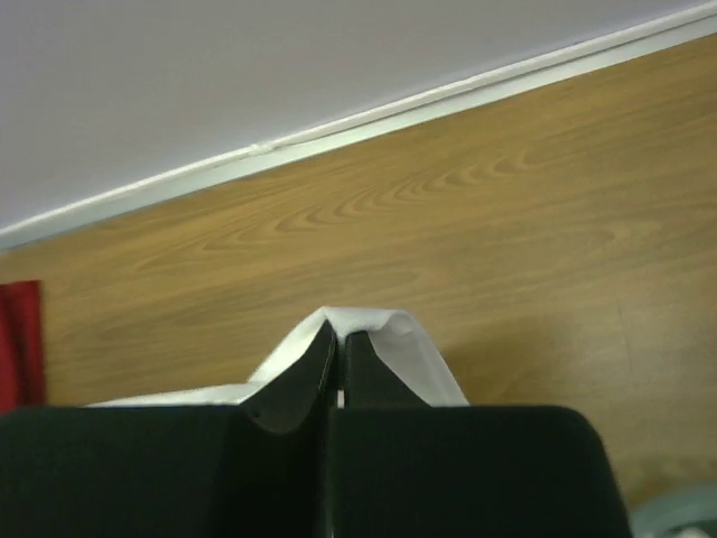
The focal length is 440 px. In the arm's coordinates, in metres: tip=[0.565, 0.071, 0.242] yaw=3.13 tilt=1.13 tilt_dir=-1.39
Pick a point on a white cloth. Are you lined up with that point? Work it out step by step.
White cloth: pixel (384, 330)
Going straight down, the gripper lands at: (463, 352)
Offset right in the image: about 0.011 m (measured parallel to the ground, though from here the point appears left of the landing spot)
Offset up in the image: about 0.000 m
Image right, in the arm's axes = (cos(yaw), sin(yaw)) = (cos(3.13), sin(3.13)) = (-1.000, 0.012)
Image up, in the arm's axes = (-sin(yaw), cos(yaw)) = (-0.012, -1.000)
Move = offset right * image right + offset up * image up = 0.011 * (-1.000, 0.012) + 0.000 * (-0.012, -1.000) = (-0.011, 0.000) m
Target = tip + move = (0.565, 0.071) + (-0.011, 0.000) = (0.554, 0.071) m
Length of the move = sqrt((-0.011)^2 + 0.000^2) = 0.011 m
Lined up (within 0.02 m)? 0.011 < 0.02, so yes
